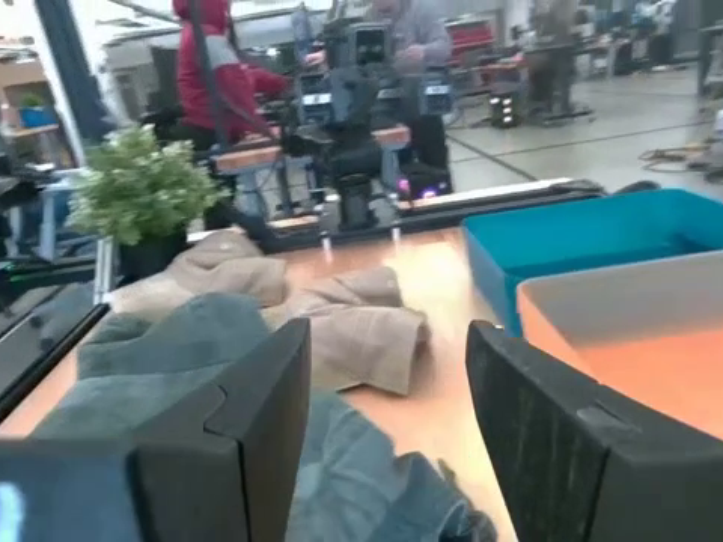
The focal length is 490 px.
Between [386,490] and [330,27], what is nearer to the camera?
[386,490]

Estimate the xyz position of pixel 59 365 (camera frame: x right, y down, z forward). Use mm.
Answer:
(-308, 96, 483)

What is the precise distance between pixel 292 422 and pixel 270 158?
183.5cm

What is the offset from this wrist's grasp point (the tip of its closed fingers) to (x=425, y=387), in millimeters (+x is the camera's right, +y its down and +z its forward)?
(43, 74, 279)

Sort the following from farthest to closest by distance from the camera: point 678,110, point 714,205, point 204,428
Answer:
point 678,110 → point 714,205 → point 204,428

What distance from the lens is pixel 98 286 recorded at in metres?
0.64

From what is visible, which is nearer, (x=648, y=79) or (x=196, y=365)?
(x=196, y=365)

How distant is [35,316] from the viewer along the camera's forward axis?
0.62 metres

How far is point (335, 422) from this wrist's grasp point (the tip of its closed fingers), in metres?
0.12

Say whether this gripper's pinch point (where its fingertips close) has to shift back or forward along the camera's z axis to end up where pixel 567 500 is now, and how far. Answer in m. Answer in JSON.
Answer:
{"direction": "back", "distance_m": 0.039}

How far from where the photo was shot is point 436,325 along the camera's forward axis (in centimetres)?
47.9

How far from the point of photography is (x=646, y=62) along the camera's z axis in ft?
14.38

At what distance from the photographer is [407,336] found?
0.38 meters

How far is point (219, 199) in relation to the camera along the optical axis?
63.9cm

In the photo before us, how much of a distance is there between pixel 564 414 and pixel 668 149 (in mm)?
4466

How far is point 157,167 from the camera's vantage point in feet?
1.93

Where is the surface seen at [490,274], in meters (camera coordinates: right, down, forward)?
(0.122, 0.004, 0.469)

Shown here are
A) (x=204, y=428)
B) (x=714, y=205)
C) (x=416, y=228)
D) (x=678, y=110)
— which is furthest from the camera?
(x=678, y=110)

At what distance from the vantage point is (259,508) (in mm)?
65

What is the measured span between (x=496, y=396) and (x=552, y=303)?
32.9cm

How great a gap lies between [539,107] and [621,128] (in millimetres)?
711

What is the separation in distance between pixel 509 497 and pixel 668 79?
535.9cm

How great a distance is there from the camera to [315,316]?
41.4cm

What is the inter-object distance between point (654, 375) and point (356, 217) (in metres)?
0.47

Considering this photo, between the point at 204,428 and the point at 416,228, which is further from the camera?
the point at 416,228

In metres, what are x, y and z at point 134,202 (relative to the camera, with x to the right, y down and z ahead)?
(-0.277, -0.084, 0.586)

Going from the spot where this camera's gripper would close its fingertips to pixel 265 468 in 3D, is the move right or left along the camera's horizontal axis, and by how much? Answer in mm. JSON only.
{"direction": "left", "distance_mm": 20}
